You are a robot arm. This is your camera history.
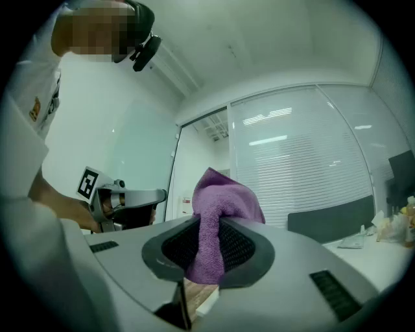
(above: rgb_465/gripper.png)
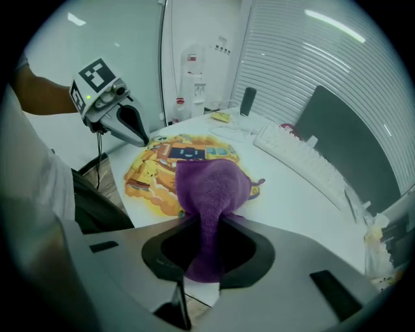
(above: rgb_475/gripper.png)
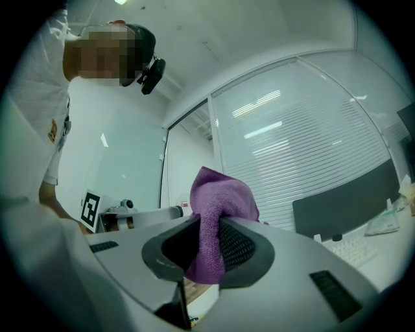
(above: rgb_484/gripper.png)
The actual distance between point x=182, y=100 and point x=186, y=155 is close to 115.5 cm.
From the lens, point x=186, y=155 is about 222.6 cm away.
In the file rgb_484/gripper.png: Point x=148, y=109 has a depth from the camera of 163.1 cm.
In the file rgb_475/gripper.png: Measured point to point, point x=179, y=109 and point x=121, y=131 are 140.9 cm apart.
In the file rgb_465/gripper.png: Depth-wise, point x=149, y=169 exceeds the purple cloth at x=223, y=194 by 99.6 cm.
